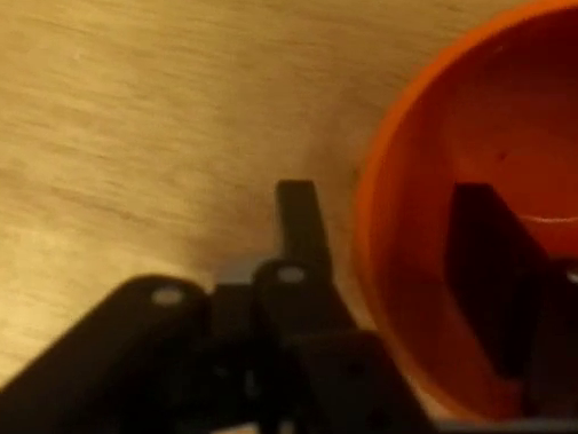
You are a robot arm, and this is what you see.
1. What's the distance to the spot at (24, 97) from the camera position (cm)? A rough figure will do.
That's 22 centimeters.
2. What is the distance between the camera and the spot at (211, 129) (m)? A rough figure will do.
That's 0.22 meters.
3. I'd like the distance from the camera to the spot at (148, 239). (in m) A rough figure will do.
About 0.22 meters from the camera.
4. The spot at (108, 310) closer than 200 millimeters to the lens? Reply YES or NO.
YES
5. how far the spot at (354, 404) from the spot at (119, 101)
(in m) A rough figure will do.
I get 0.15 meters.
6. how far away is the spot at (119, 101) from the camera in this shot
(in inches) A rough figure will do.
Roughly 9 inches.
